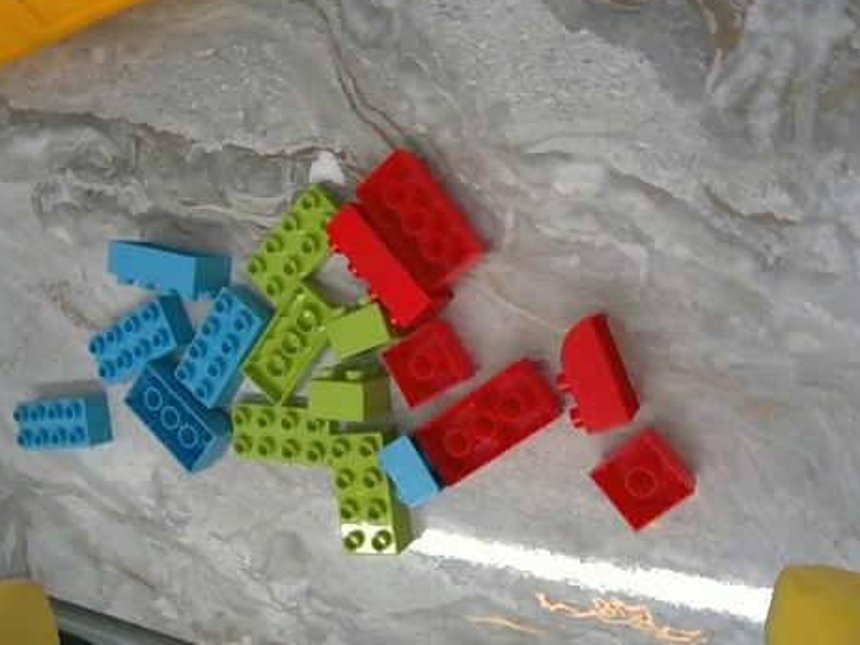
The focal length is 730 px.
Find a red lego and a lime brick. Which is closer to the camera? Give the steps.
Red lego: at (644, 476), depth ≈ 31.2 cm
Lime brick: at (295, 248), depth ≈ 38.8 cm
Comparison: 31.2 < 38.8
Closer: red lego
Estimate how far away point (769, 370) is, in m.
0.31
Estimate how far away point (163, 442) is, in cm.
42.0
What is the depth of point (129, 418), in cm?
46.2
